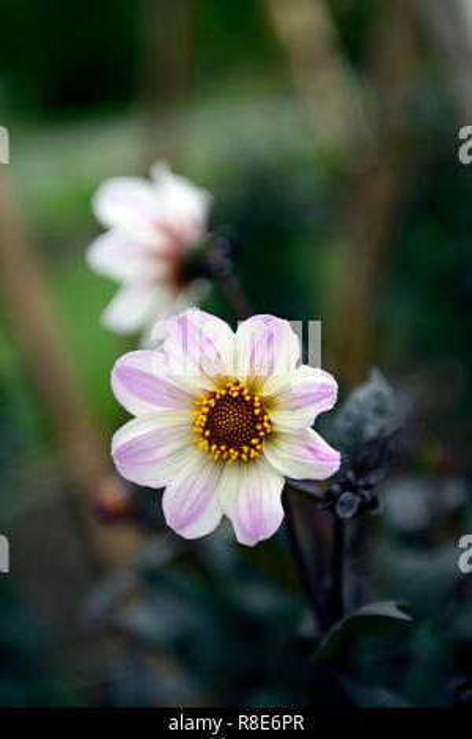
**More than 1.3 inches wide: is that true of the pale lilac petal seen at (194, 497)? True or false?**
False.

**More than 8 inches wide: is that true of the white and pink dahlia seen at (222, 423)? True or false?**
False.

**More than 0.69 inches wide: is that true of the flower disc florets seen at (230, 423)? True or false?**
True.

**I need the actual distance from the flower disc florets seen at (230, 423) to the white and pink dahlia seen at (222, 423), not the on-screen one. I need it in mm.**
About 3 millimetres.

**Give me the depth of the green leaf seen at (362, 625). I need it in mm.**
About 444 millimetres.

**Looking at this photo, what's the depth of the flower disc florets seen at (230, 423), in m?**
About 0.427 metres.

